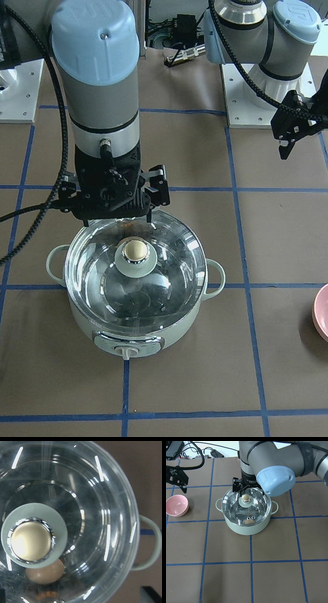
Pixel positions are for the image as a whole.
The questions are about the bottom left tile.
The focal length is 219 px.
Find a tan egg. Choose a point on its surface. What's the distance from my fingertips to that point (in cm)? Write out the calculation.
Where the fingertips would meet: at (70, 592), depth ≈ 16.0 cm
Tan egg: at (45, 572), depth ≈ 32.1 cm
Ahead = object depth − fingertip depth = 32.1 − 16.0 = 16.1 cm
Right of the fingertips ≈ -2.7 cm
Down from the fingertips ≈ 3.1 cm
Total distance = √(ahead² + right² + down²) = √(16.1² + (-2.7)² + 3.1²) = 16.6 cm
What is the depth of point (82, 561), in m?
0.333
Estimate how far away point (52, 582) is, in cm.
32.0
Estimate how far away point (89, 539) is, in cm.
33.7
